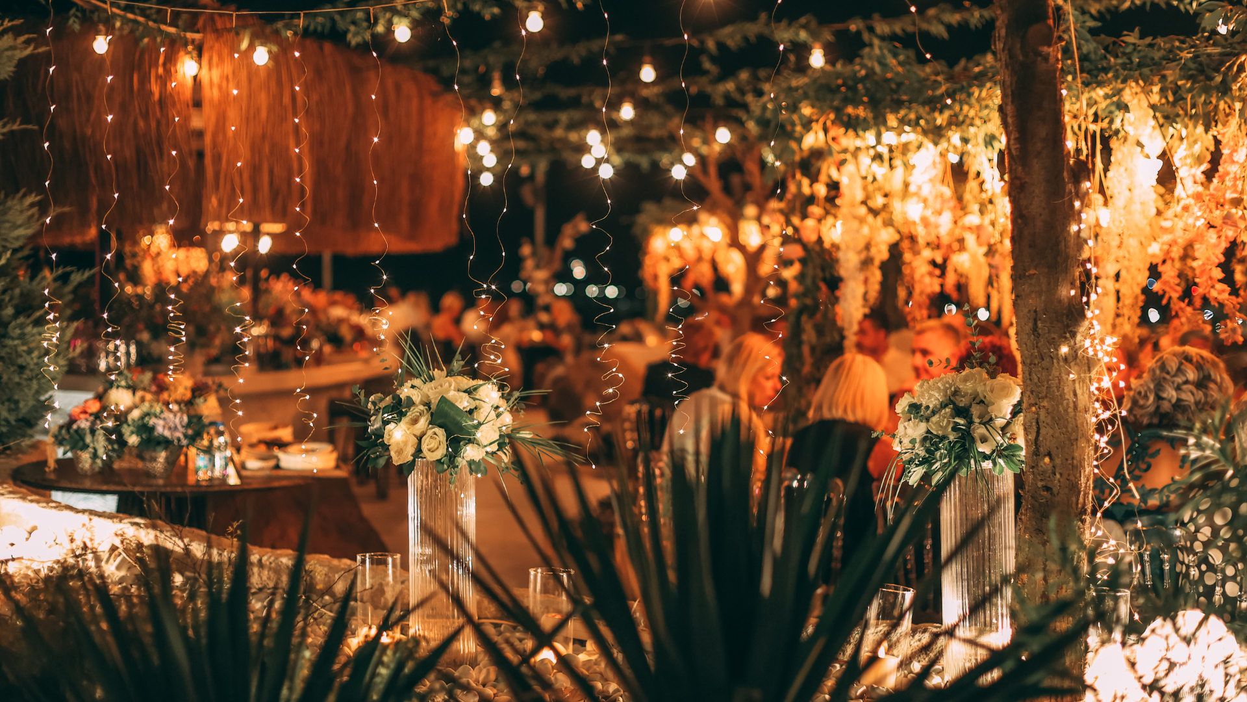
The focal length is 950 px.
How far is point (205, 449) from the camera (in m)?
3.898
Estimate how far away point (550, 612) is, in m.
2.051
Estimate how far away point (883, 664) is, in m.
1.499
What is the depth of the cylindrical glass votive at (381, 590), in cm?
203.9
